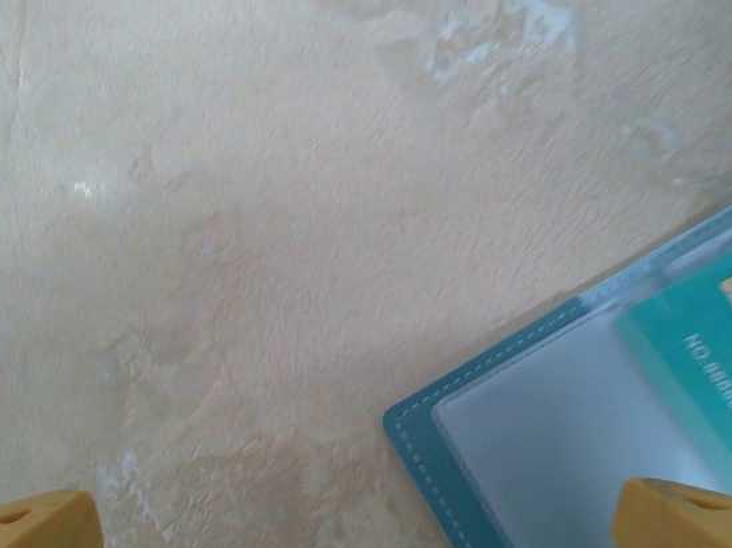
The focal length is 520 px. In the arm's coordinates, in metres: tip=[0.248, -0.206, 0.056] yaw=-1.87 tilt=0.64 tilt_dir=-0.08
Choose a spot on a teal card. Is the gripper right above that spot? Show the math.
Teal card: pixel (712, 347)
Going straight down, the gripper lands at: (376, 476)
Gap right in the image ≈ 0.077 m
Gap up in the image ≈ 0.031 m
Image right, in the arm's axes = (cos(yaw), sin(yaw)) = (cos(-1.87), sin(-1.87)) = (-0.295, -0.956)
Image up, in the arm's axes = (-sin(yaw), cos(yaw)) = (0.956, -0.295)
Move = gap right × image right + gap up × image up = 0.077 × (-0.295, -0.956) + 0.031 × (0.956, -0.295) = (0.007, -0.083) m
Target = tip + move = (0.248, -0.206) + (0.007, -0.083) = (0.255, -0.289) m
Distance to move = √(0.007² + (-0.083)²) = 0.083 m
Lined up (within 0.02 m)? 0.083 ≥ 0.02, so no
